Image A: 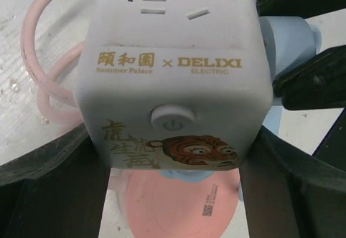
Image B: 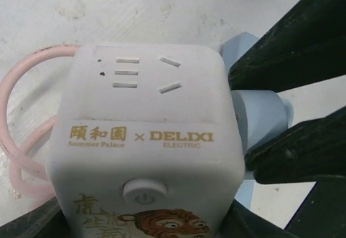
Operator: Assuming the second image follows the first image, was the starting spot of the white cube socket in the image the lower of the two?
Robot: no
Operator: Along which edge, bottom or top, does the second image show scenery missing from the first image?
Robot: top
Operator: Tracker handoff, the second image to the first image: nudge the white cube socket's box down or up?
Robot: up
